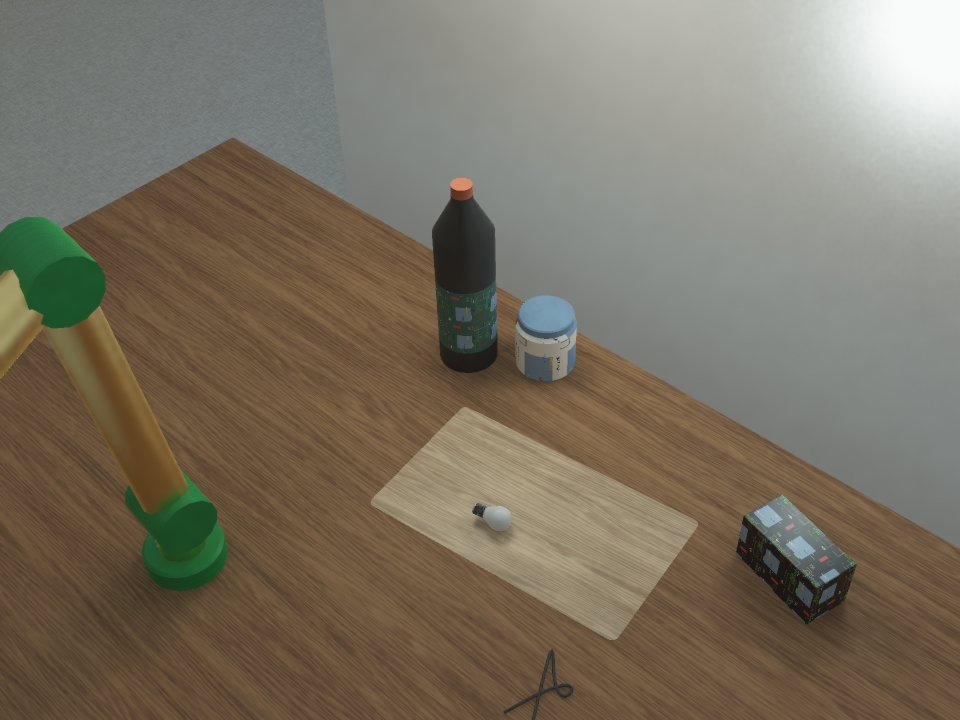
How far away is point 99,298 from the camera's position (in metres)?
1.141

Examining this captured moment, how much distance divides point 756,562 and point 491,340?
0.509 m

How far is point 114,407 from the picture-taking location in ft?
4.088

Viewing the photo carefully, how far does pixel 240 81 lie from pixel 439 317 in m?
2.193

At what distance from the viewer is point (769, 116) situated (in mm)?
1667

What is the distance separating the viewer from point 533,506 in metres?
1.551

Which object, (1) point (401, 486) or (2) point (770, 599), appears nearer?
(2) point (770, 599)

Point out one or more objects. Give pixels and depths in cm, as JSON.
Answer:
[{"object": "bulb", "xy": [493, 516], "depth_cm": 150.4}, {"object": "jar", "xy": [546, 338], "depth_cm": 166.0}]

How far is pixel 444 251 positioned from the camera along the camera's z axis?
1591 millimetres

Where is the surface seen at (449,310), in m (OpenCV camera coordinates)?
(-0.044, -0.071, 1.663)

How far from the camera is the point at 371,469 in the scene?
1606mm

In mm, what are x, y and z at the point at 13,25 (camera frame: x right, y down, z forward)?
(-1578, -1131, 3924)

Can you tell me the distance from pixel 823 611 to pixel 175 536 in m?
0.790

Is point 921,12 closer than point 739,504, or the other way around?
point 921,12

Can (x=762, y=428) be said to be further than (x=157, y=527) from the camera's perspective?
Yes

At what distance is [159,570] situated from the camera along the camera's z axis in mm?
1448

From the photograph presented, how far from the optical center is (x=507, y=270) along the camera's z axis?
7.570 feet

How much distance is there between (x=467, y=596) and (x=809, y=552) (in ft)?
1.378
